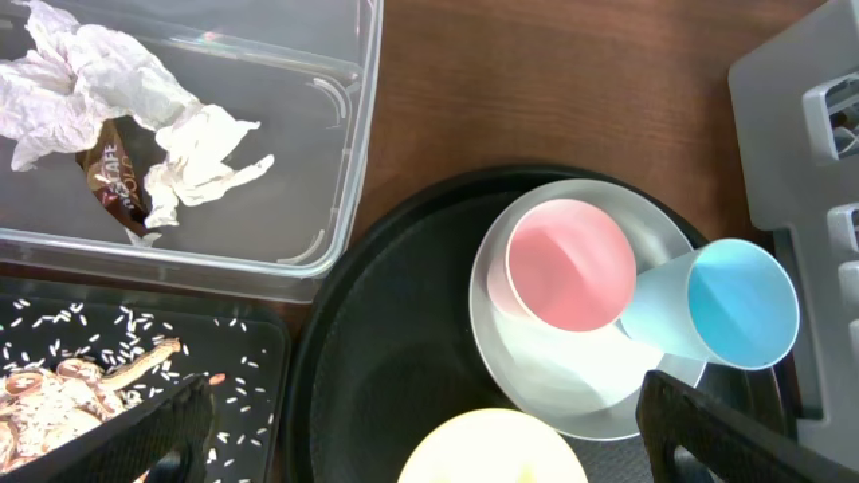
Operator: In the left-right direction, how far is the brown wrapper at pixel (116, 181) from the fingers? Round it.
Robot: left: 20 cm
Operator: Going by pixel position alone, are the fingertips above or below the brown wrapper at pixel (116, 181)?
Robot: below
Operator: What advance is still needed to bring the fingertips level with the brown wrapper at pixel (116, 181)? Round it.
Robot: 19 cm
